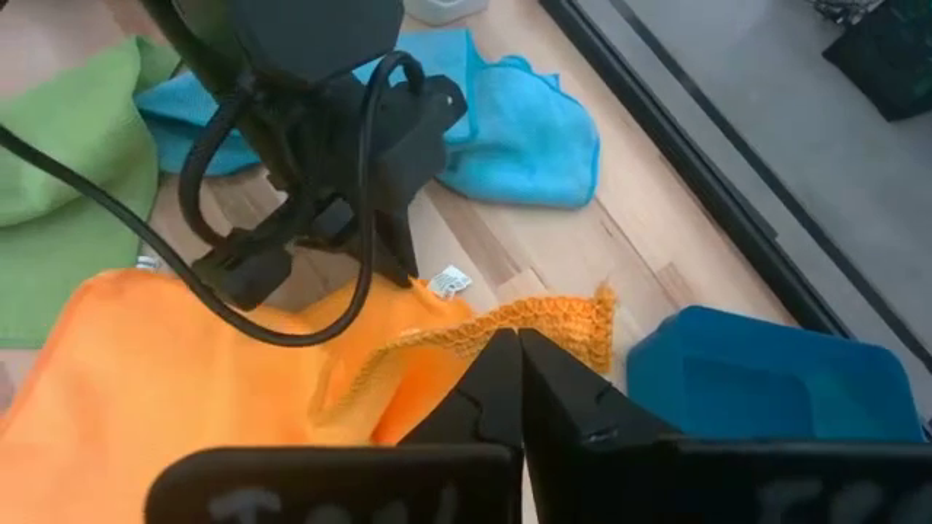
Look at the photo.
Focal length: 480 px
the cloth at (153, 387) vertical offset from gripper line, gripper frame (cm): 9.8 down
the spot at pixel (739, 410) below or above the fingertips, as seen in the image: below
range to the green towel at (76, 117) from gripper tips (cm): 31.5
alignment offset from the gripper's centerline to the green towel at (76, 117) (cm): 24.4 left, then 4.0 up
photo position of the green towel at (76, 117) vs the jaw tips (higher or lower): higher
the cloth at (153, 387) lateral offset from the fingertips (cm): 18.2 left
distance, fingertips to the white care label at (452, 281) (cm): 22.7
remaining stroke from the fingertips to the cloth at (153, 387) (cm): 12.0
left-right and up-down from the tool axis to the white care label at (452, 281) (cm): 2.2 left, then 7.4 down
